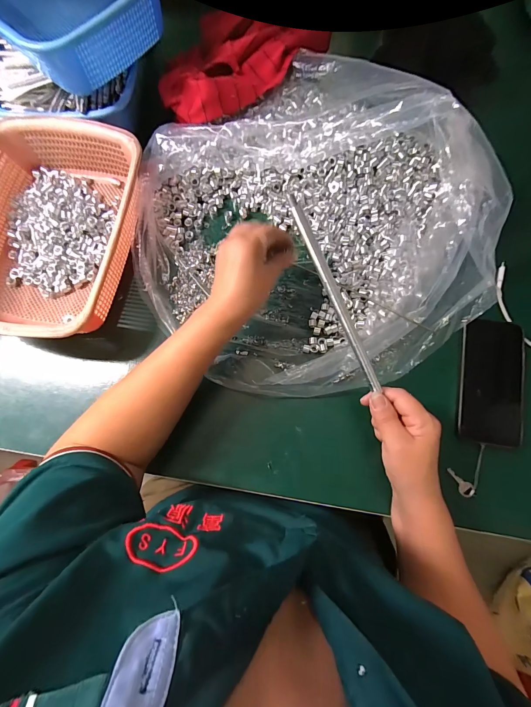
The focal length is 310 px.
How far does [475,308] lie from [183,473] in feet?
1.340

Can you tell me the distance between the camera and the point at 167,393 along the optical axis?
327 mm

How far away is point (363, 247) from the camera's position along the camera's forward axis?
42.8cm

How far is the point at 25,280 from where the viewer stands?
0.429 metres

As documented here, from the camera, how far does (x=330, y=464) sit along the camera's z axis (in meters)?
0.390

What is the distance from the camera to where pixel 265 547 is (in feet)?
0.742

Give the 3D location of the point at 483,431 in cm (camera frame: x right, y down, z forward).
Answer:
(27.2, 9.7, 38.3)

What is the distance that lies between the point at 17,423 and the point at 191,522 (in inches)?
12.15

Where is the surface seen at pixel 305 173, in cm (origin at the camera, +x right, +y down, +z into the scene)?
(5.7, -25.9, 44.2)

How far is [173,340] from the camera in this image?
330 mm

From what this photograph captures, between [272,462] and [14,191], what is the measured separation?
0.526 metres

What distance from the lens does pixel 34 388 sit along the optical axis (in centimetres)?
40.5

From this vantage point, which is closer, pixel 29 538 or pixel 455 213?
pixel 29 538

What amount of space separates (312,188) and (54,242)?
1.210 ft

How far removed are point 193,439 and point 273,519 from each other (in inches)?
6.13

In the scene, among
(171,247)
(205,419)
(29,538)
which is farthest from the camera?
(171,247)

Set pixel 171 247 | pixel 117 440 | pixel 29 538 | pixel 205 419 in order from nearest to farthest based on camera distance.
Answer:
pixel 29 538 → pixel 117 440 → pixel 205 419 → pixel 171 247

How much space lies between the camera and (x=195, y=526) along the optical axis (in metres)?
0.230

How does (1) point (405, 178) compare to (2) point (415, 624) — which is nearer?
(2) point (415, 624)

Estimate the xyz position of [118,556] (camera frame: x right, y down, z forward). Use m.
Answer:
(-0.094, 0.130, 0.197)

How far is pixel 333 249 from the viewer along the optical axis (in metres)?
0.429

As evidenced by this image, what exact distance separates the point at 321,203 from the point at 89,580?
0.469m

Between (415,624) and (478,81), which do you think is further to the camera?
(478,81)
